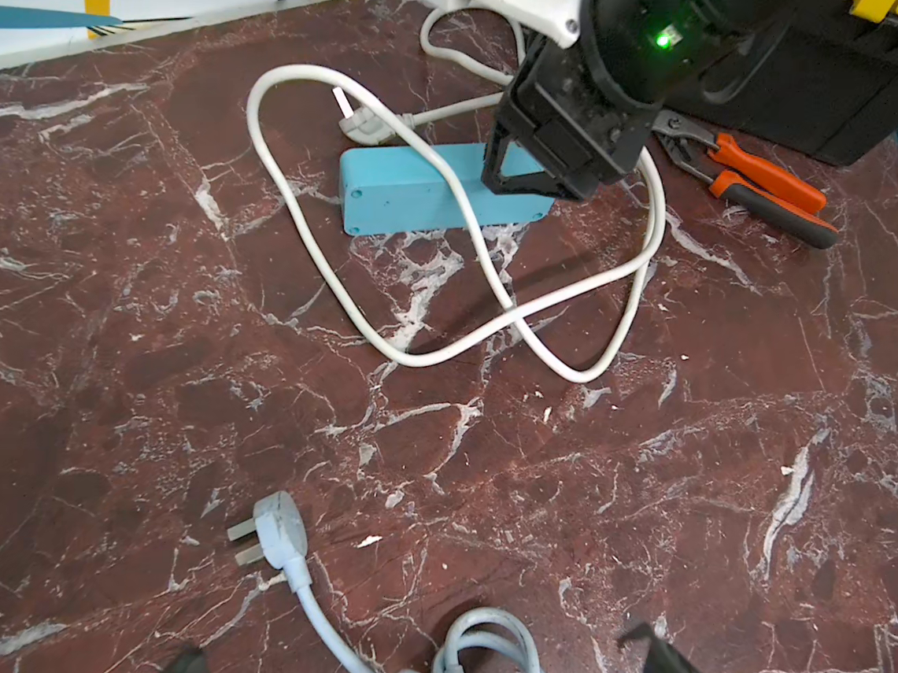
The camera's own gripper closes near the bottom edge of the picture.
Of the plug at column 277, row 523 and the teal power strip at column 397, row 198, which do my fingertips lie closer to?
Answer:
plug
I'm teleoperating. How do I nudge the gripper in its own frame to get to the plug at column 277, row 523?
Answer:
0.079 m to the left, 0.111 m down and 0.156 m forward
